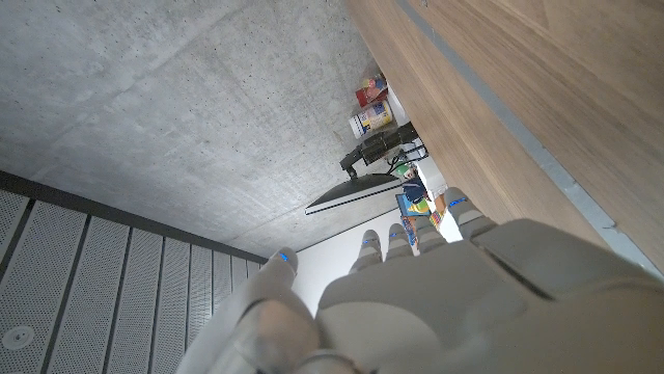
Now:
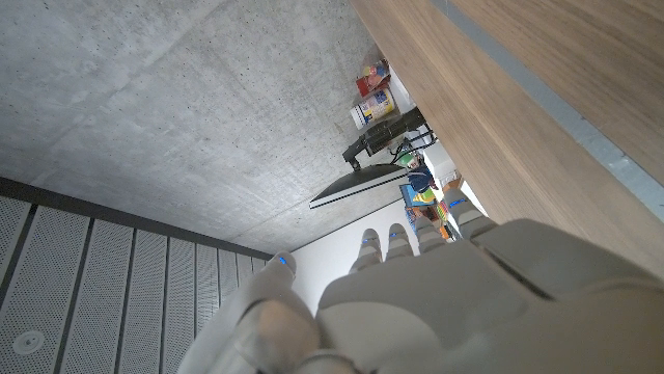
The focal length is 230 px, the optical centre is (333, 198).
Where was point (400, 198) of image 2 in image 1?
[396, 208]
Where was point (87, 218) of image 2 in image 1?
[84, 215]
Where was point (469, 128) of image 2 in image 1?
[455, 146]
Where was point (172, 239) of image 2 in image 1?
[168, 239]
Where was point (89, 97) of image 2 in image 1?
[94, 96]
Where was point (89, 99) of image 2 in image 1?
[94, 98]
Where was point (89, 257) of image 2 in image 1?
[84, 253]
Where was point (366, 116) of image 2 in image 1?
[364, 127]
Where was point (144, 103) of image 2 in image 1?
[147, 104]
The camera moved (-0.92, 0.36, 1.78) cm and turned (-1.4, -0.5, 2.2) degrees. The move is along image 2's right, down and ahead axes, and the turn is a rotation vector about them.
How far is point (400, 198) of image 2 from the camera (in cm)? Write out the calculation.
Match in image 1: (396, 208)
Lens distortion: small
Without the rotation = (396, 208) rotated by (1.4, 0.5, -2.2) degrees = (398, 200)
Shift in x = 398 - 400 = -2 px, too small to triangulate
Estimated depth ≈ 240.4 cm
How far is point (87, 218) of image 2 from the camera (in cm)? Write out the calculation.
Match in image 1: (84, 215)
Lens distortion: small
Without the rotation = (84, 215) rotated by (1.4, 0.5, -2.2) degrees = (90, 219)
Shift in x = 90 - 87 = 3 px, too small to triangulate
Estimated depth ≈ 117.7 cm
